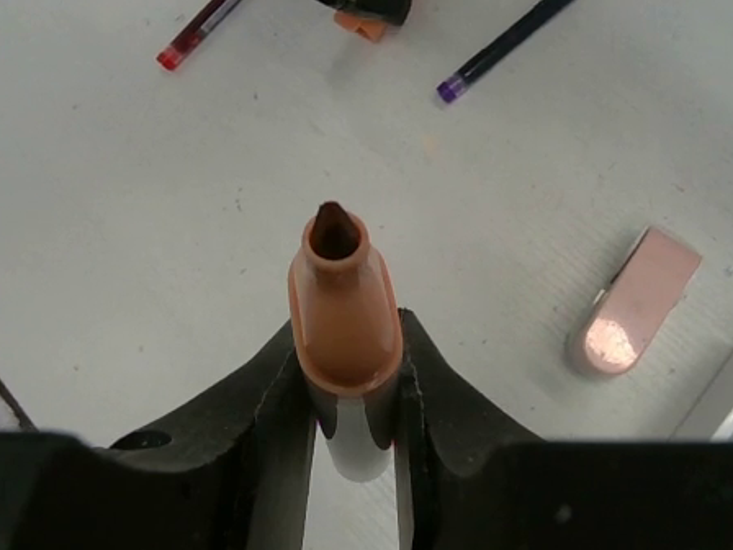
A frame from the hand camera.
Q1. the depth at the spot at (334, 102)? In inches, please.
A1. The camera is 12.4in from the spot at (334, 102).

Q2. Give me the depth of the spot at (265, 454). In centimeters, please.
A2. 8.5cm from the camera.

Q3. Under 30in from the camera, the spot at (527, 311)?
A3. yes

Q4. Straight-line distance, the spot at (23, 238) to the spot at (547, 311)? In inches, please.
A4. I'd say 10.9in.

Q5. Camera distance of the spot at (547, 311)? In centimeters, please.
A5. The camera is 27.9cm from the spot at (547, 311).

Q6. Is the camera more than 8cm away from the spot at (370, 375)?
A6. yes

